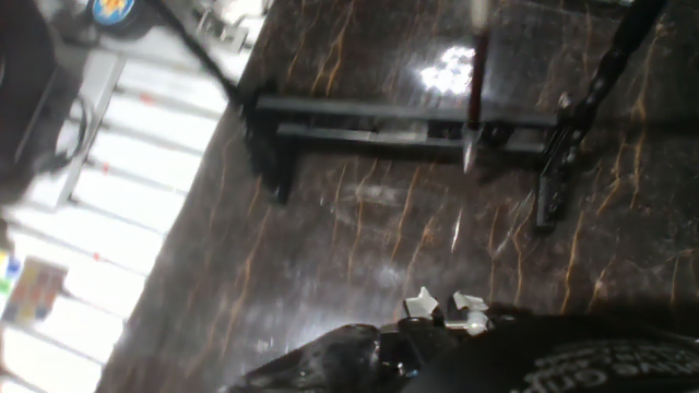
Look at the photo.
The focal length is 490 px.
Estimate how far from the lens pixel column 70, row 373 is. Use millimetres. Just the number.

463

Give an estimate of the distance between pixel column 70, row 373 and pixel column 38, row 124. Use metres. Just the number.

0.260

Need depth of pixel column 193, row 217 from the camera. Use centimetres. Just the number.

49.2

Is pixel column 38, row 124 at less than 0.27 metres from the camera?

no

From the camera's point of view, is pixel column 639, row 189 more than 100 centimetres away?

no

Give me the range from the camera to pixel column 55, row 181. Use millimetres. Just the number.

526

